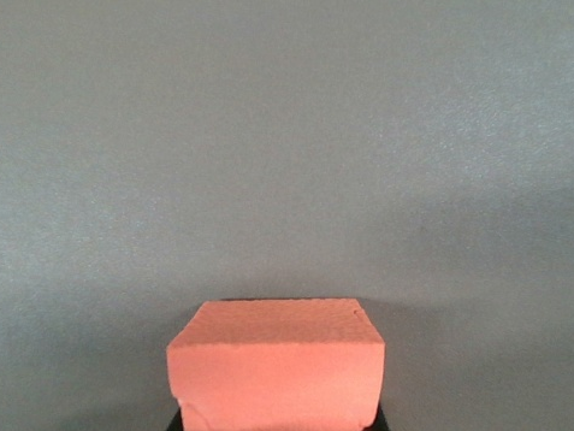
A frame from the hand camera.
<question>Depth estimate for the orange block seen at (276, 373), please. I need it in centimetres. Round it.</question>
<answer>I'd estimate 12 centimetres.</answer>
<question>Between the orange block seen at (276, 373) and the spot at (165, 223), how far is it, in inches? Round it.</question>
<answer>Close to 3 inches.</answer>
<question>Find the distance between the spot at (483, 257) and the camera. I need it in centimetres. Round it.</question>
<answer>It's roughly 17 centimetres from the lens.</answer>
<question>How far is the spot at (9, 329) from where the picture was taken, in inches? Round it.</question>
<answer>7 inches from the camera.</answer>
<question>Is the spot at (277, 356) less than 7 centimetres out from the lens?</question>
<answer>nope</answer>
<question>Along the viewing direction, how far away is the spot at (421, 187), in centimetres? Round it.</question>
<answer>About 18 centimetres.</answer>
